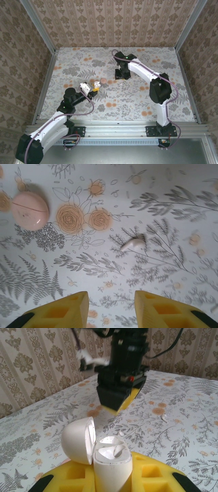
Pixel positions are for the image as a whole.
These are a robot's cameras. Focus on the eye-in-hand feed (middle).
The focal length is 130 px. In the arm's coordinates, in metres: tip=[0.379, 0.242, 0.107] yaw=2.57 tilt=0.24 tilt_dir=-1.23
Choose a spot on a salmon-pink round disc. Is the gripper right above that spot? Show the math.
Salmon-pink round disc: pixel (30, 210)
Going straight down, the gripper lands at: (123, 252)
Gap right in the picture: about -0.114 m
Gap up in the picture: about 0.057 m
Picture right, in the arm's axes = (cos(yaw), sin(yaw)) = (cos(2.57), sin(2.57)) = (-0.841, 0.541)
Picture up, in the arm's axes = (-sin(yaw), cos(yaw)) = (-0.541, -0.841)
Move = gap right * picture right + gap up * picture up = -0.114 * (-0.841, 0.541) + 0.057 * (-0.541, -0.841) = (0.065, -0.110) m
Goal = tip + move = (0.379, 0.242) + (0.065, -0.110) = (0.444, 0.132) m
Distance to move = sqrt(0.065^2 + (-0.110)^2) = 0.128 m
Lined up (within 0.02 m)? 0.128 >= 0.02, so no
